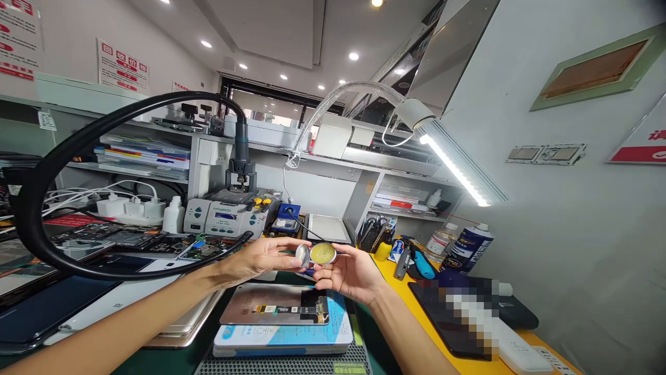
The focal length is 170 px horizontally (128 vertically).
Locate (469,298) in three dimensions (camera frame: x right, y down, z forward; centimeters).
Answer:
(36.8, 38.9, 44.1)

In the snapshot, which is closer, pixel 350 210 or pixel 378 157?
pixel 378 157

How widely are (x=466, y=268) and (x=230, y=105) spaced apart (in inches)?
31.48

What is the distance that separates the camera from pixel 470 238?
457 millimetres

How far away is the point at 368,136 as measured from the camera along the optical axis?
478 millimetres

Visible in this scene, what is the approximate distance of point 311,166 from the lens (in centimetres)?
65.3

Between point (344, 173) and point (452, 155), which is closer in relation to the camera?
point (452, 155)

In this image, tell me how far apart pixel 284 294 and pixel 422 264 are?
1.327 feet

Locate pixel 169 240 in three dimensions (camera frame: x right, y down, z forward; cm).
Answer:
(-38.4, 16.8, 39.6)

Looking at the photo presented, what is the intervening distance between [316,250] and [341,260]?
5.8cm

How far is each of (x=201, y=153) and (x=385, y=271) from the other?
2.164 ft

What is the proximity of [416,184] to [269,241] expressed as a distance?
0.583m

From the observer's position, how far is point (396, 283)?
421 millimetres

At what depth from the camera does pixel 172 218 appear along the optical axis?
0.428m

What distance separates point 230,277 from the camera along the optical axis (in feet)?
0.754

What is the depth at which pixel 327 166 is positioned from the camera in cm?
65.9

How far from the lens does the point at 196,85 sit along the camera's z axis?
9.436ft

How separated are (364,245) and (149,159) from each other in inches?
26.96

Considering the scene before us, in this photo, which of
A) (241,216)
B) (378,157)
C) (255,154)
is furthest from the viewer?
(255,154)

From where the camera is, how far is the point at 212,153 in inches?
17.81

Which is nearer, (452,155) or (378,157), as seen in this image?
(452,155)

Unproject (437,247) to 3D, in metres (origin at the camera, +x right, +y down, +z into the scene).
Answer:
(0.356, 0.265, 0.553)

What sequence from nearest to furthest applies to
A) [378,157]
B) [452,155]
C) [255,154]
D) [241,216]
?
[452,155] < [241,216] < [378,157] < [255,154]
